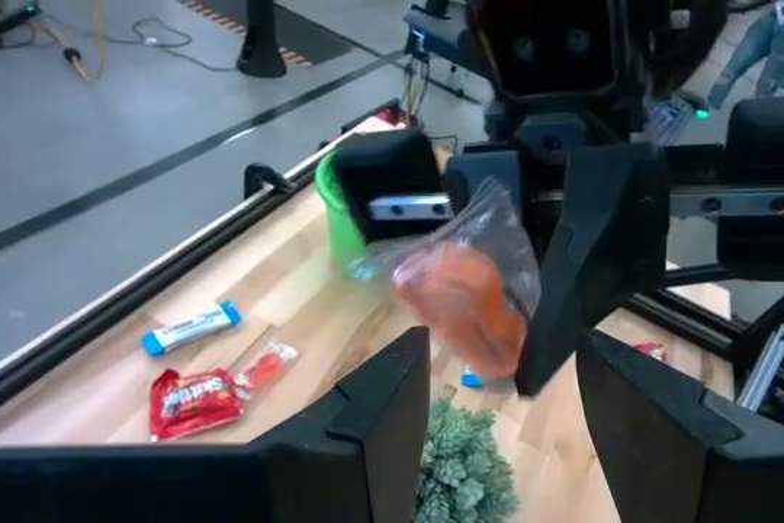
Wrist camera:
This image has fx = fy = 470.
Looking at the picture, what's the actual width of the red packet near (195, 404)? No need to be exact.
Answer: 0.05 metres
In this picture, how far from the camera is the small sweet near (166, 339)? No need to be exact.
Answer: 0.50 metres
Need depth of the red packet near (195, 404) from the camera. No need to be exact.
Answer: 0.46 metres
